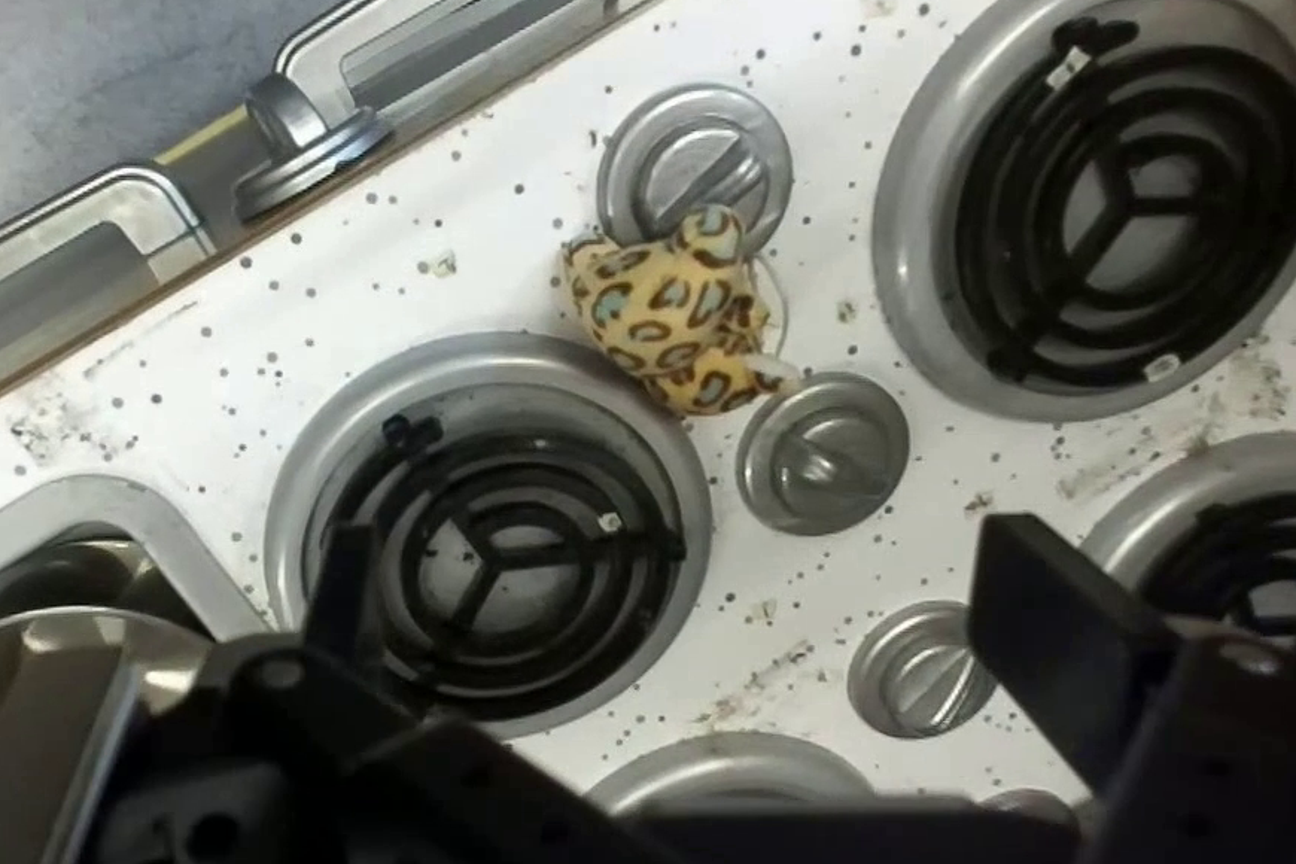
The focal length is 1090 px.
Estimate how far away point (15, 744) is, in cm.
9.5
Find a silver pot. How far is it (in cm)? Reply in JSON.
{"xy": [84, 596], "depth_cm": 32.8}
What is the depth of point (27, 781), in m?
0.090
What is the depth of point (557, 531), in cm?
31.3
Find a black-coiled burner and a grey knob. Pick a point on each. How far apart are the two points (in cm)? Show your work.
Black-coiled burner: pixel (1195, 112), depth ≈ 27.9 cm
Grey knob: pixel (699, 145), depth ≈ 28.5 cm
Difference across the image ≈ 12.6 cm
Depth difference = 28.5 - 27.9 = 0.6 cm
Total distance = √(difference across the image² + depth difference²) = √(12.6² + 0.6²) = 12.6 cm
